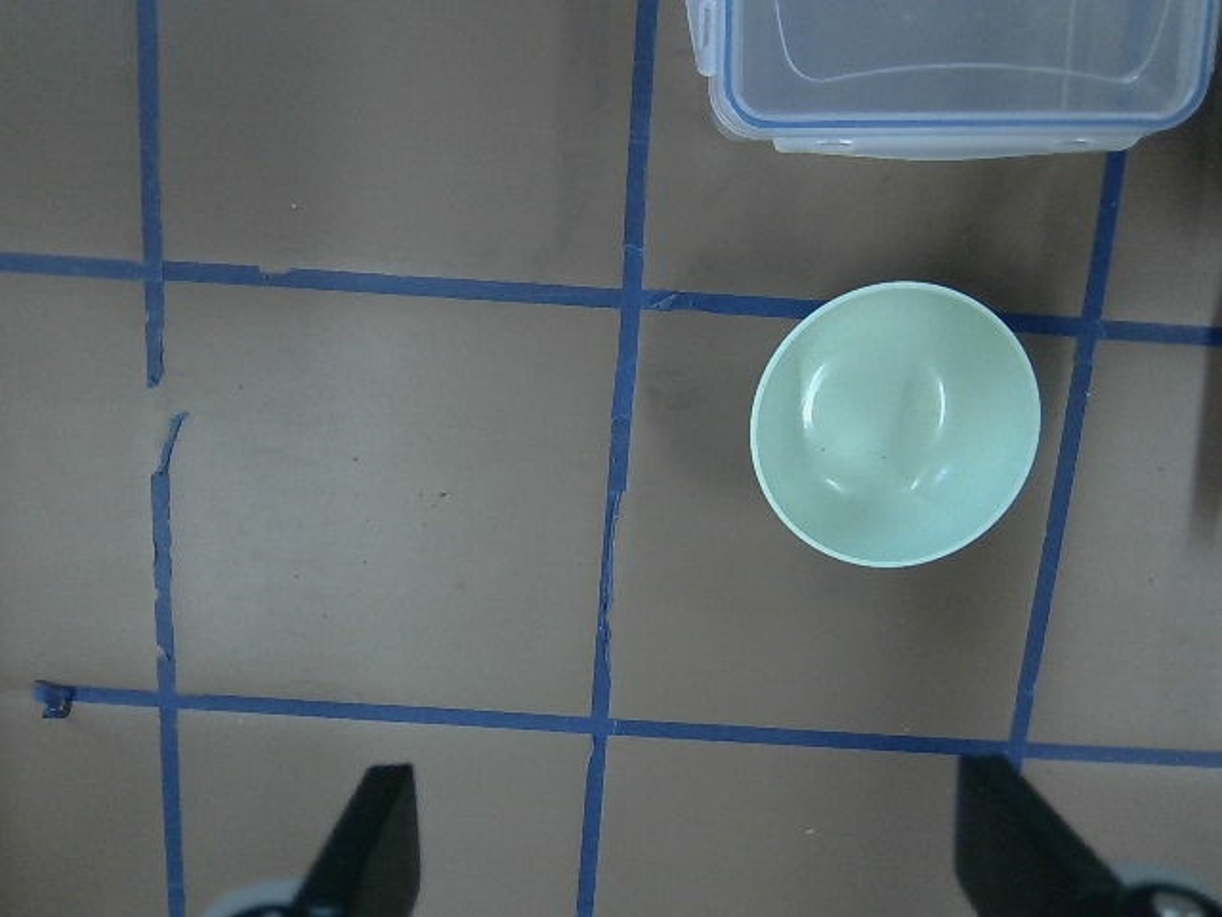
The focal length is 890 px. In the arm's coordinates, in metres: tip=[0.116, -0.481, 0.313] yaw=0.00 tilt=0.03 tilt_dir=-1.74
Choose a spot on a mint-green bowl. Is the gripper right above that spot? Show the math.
Mint-green bowl: pixel (898, 402)
Where the gripper would land: (641, 484)
Gap right in the image ~ 0.135 m
Gap up in the image ~ 0.041 m
Image right, in the arm's axes = (cos(yaw), sin(yaw)) = (cos(0.00), sin(0.00)) = (1.000, 0.000)
Image up, in the arm's axes = (-sin(yaw), cos(yaw)) = (0.000, 1.000)
Move = gap right * image right + gap up * image up = 0.135 * (1.000, 0.000) + 0.041 * (0.000, 1.000) = (0.135, 0.041) m
Target = tip + move = (0.116, -0.481) + (0.135, 0.041) = (0.251, -0.440) m
Distance to move = sqrt(0.135**2 + 0.041**2) = 0.141 m
Lined up (within 0.02 m)? 0.141 >= 0.02, so no
